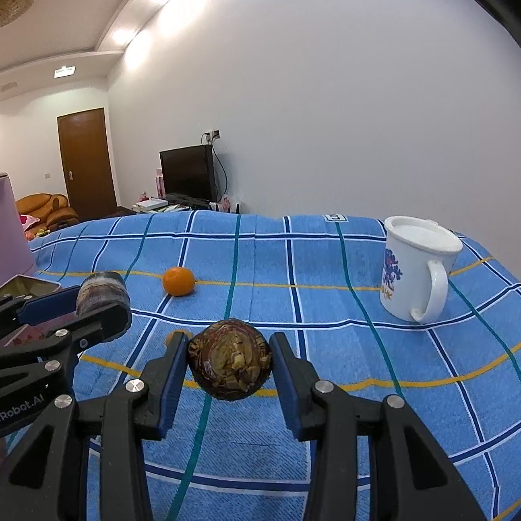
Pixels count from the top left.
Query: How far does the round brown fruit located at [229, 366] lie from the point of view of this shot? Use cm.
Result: 10.1 cm.
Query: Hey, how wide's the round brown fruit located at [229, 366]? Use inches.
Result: 1.5 in.
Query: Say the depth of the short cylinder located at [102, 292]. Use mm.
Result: 143 mm.
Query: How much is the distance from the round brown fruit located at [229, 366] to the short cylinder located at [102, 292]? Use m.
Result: 0.095 m.
